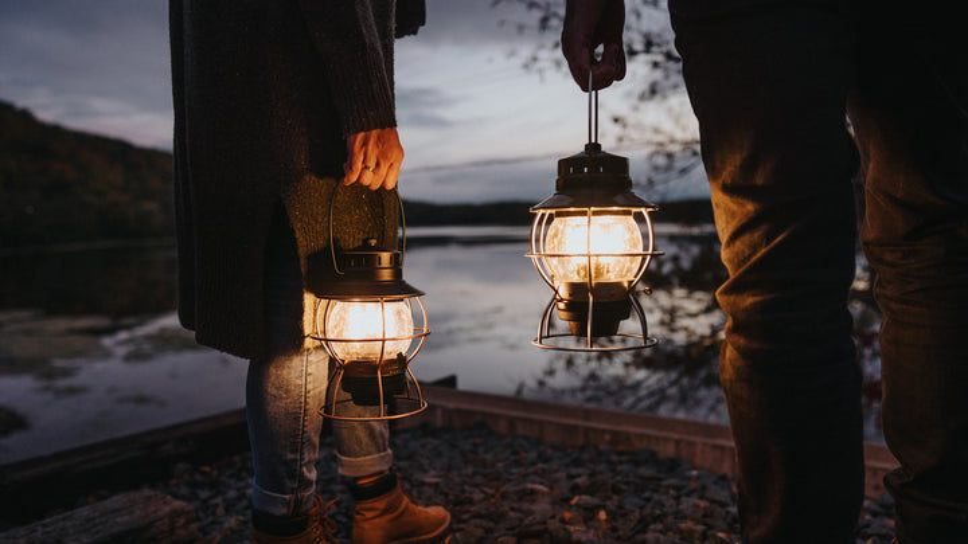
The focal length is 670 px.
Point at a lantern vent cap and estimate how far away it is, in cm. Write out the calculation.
Location: (593, 183)
Endpoints: (531, 207), (631, 182)
Apparent size = √((631 − 531)² + (207 − 182)²) = 103 px
Physical size ≈ 12.6 cm
Distance from the camera = focal length × physical size ÷ apparent size = 670 × 12.6 ÷ 103 = 82.0 cm
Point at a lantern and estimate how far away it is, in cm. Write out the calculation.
Location: (592, 251)
Endpoints: (589, 85), (592, 348)
Apparent size = √((592 − 589)² + (348 − 85)²) = 263 px
Physical size ≈ 34.8 cm
Distance from the camera = focal length × physical size ÷ apparent size = 670 × 34.8 ÷ 263 = 88.7 cm
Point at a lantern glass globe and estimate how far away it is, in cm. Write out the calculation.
Location: (594, 245)
Endpoints: (545, 249), (641, 247)
Apparent size = √((641 − 545)² + (249 − 247)²) = 96 px
Physical size ≈ 12.9 cm
Distance from the camera = focal length × physical size ÷ apparent size = 670 × 12.9 ÷ 96 = 90.0 cm
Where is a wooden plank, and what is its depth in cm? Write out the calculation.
Location: (608, 430)
Endpoints: (398, 422), (894, 466)
Apparent size = √((894 − 398)² + (466 − 422)²) = 498 px
Physical size ≈ 105.2 cm
Distance from the camera = focal length × physical size ÷ apparent size = 670 × 105.2 ÷ 498 = 141.5 cm
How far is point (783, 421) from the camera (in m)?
0.539
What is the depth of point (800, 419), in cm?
53.5
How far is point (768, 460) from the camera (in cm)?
54.8
